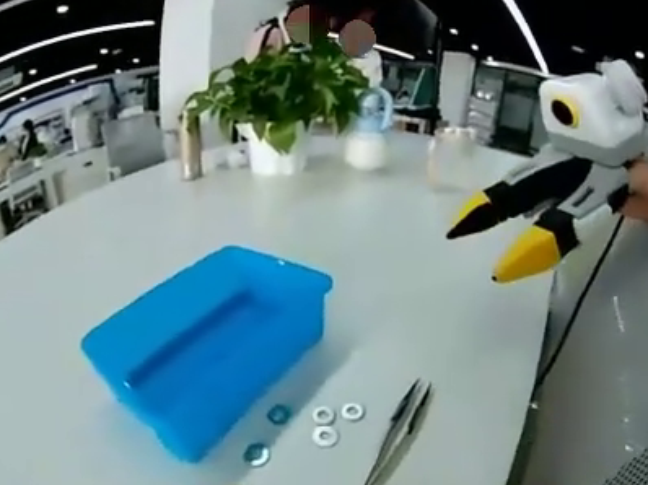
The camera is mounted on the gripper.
What depth would a depth sensor at the camera report for point <484, 90>? 192.3 inches.
For the container at <209, 342> and point <342, 445>, which is farther from the camera? The container at <209, 342>.
Give me the direct distance from the metal tweezers at <394, 432> to the container at <209, 342>. 6.7 inches.
What is the depth value of the metal tweezers at <394, 432>? 7.6 inches.
